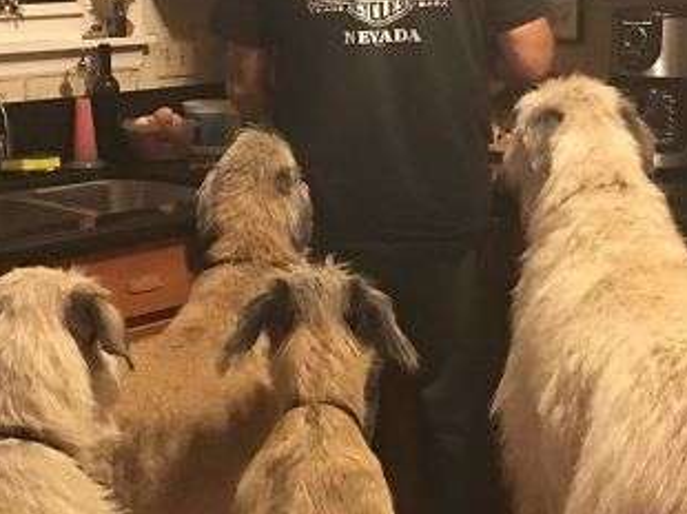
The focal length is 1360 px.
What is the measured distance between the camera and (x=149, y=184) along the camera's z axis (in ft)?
11.6

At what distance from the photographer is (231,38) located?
315 cm

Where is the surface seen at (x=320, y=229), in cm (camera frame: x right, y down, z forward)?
(-5, -6, 304)

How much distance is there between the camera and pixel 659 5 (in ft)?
12.0

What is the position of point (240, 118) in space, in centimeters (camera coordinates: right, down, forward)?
(-27, -36, 351)

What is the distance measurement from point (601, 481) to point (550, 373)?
38 centimetres

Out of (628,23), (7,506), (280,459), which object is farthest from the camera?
(628,23)

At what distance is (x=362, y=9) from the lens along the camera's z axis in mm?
2945

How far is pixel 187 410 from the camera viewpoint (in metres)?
2.39

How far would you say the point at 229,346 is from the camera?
7.12ft

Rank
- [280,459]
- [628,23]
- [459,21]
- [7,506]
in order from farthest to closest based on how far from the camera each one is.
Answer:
[628,23] → [459,21] → [280,459] → [7,506]

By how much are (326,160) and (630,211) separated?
0.80m

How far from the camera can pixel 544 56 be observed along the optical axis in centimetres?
308

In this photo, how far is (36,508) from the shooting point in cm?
166

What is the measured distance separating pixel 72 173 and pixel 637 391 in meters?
2.05

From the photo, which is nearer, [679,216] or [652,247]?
[652,247]

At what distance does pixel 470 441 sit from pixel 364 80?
2.79 feet

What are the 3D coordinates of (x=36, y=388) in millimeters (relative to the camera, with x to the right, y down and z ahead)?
(-409, 176, 1785)

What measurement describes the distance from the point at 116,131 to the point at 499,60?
1.20 metres

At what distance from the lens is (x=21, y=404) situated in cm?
178

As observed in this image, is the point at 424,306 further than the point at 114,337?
Yes

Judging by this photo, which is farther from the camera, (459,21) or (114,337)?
(459,21)

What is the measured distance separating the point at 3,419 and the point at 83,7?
2361mm
